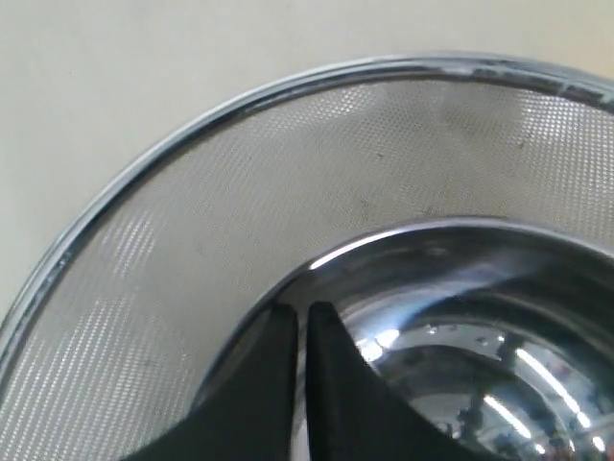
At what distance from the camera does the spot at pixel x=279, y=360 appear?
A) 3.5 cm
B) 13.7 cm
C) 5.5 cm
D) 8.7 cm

D)

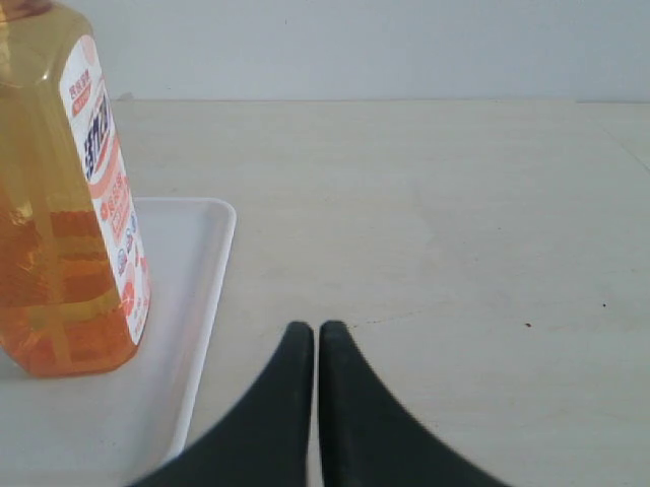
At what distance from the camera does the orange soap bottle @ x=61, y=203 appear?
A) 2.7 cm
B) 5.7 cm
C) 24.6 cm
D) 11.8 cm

C)

